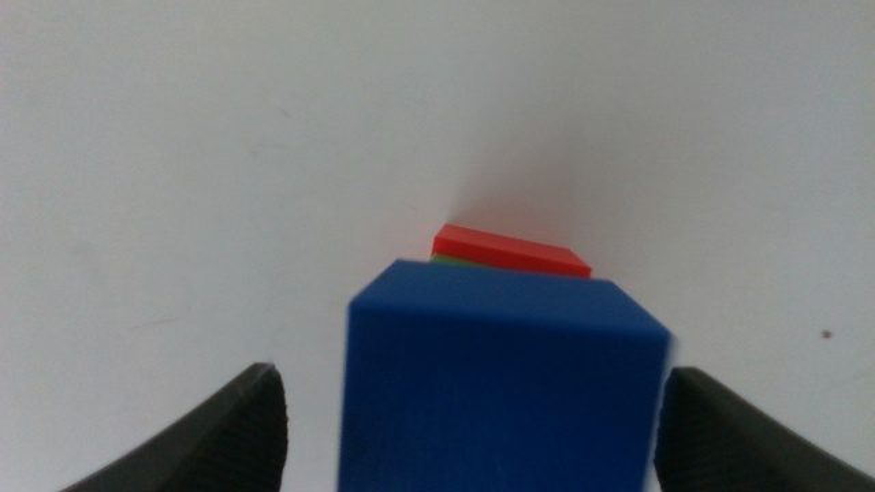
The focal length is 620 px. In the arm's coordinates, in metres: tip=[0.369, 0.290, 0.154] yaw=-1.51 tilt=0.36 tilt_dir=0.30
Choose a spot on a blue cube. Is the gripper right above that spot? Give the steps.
Blue cube: pixel (506, 361)
Where the gripper would land: (466, 415)
Gap right in the picture ~ 0.008 m
Gap up in the picture ~ 0.011 m
Picture right, in the arm's axes = (cos(yaw), sin(yaw)) = (cos(-1.51), sin(-1.51)) = (0.061, -0.998)
Picture up, in the arm's axes = (-sin(yaw), cos(yaw)) = (0.998, 0.061)
Move = gap right * picture right + gap up * picture up = 0.008 * (0.061, -0.998) + 0.011 * (0.998, 0.061) = (0.011, -0.007) m
Target = tip + move = (0.369, 0.290) + (0.011, -0.007) = (0.380, 0.283) m
Distance to move = sqrt(0.011**2 + (-0.007)**2) = 0.013 m
Lined up (within 0.02 m)? 0.013 < 0.02, so yes
